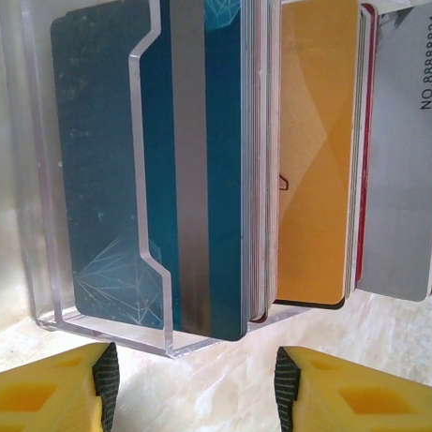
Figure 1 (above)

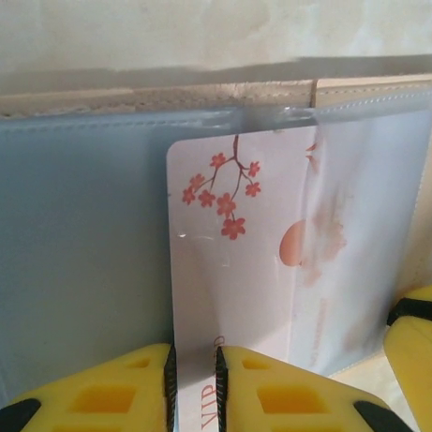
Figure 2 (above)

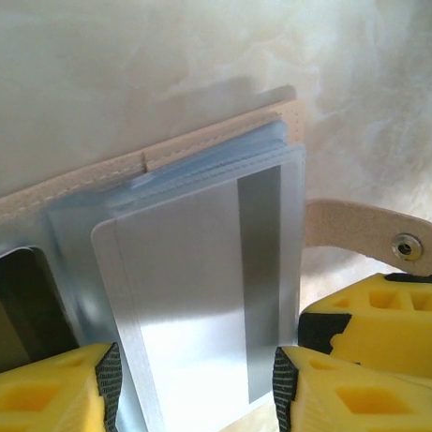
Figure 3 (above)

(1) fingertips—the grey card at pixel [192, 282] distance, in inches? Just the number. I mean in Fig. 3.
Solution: 0.8
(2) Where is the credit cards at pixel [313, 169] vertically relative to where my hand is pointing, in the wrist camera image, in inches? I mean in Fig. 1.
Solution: up by 1.6
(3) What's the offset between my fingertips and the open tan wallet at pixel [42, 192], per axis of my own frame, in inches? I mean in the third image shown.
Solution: left by 1.3; up by 1.8; forward by 0.1
